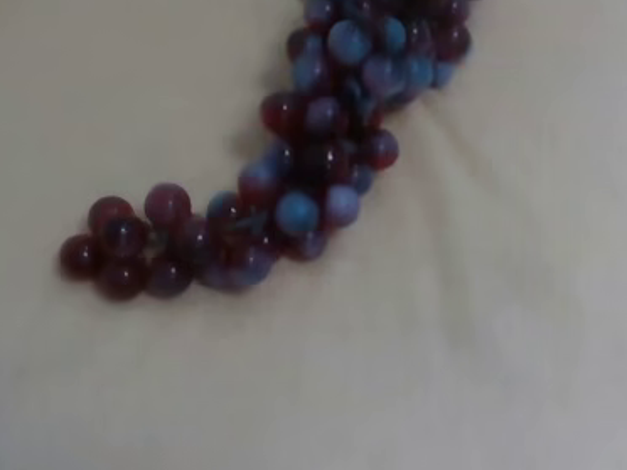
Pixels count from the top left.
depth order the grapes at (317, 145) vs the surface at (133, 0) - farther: the surface at (133, 0)
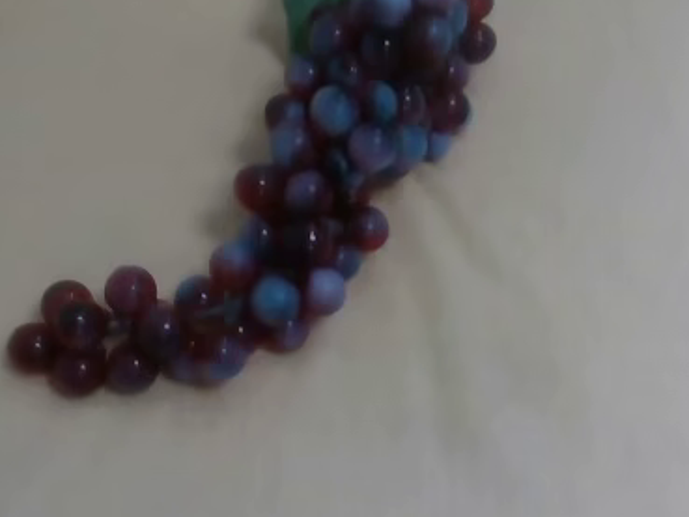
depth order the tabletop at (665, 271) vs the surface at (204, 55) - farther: the surface at (204, 55)
